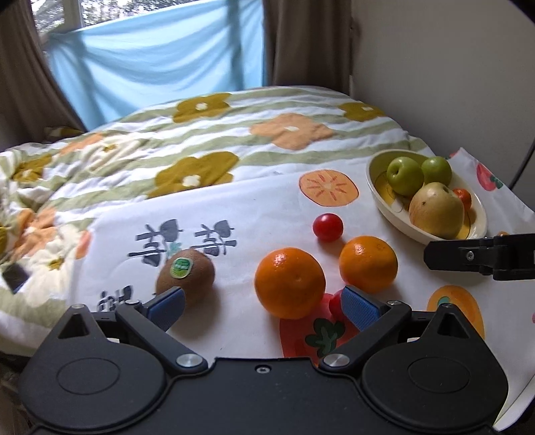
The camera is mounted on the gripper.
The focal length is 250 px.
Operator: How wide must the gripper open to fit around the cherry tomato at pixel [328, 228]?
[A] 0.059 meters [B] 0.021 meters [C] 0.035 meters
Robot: C
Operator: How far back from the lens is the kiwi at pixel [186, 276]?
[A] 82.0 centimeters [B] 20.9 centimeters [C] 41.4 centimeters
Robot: B
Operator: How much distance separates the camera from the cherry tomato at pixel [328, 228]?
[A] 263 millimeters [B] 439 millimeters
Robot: A
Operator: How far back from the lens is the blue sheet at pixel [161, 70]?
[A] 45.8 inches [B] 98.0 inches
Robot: A
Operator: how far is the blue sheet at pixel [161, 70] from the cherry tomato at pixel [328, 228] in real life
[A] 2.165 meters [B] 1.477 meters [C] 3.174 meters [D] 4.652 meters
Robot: B
